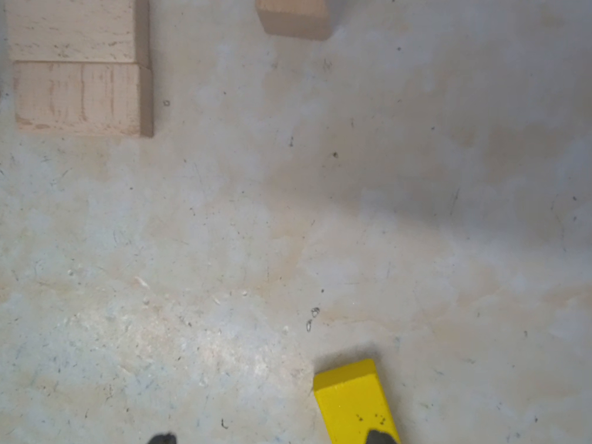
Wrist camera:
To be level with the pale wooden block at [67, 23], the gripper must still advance 11.8 centimetres.
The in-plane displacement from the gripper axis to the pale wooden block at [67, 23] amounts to 8.9 centimetres left and 7.7 centimetres up.
